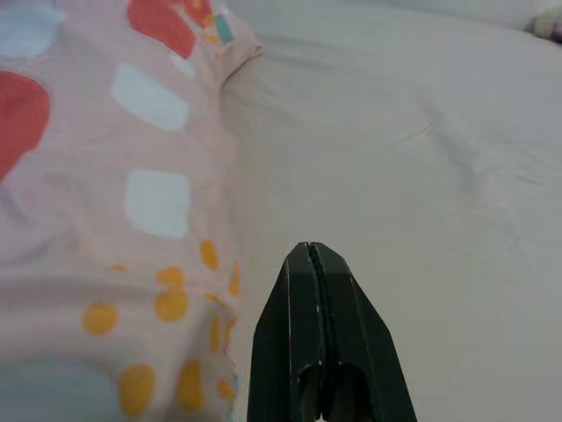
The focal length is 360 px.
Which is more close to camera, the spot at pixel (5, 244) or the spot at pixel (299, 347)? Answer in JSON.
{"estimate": "spot at pixel (299, 347)"}

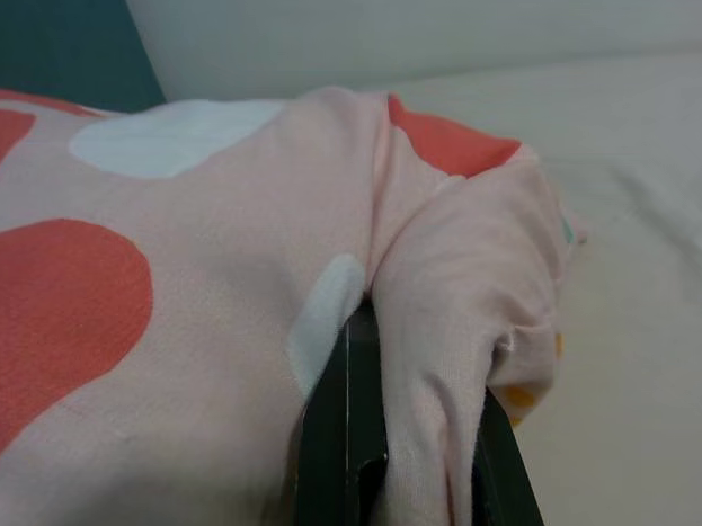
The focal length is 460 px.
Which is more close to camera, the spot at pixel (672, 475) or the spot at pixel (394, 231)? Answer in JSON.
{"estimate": "spot at pixel (394, 231)"}

